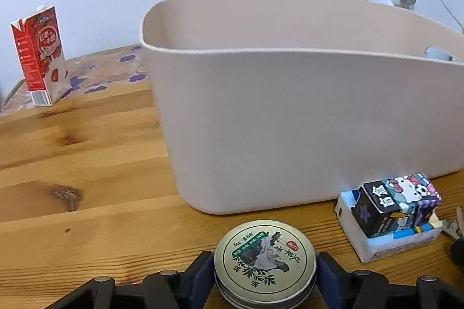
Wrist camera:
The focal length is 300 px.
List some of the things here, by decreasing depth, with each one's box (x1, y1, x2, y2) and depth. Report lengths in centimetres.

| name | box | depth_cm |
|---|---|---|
| red milk carton | [11, 6, 71, 106] | 26.0 |
| tissue box | [335, 190, 442, 263] | 17.0 |
| tissue box | [352, 174, 441, 238] | 15.6 |

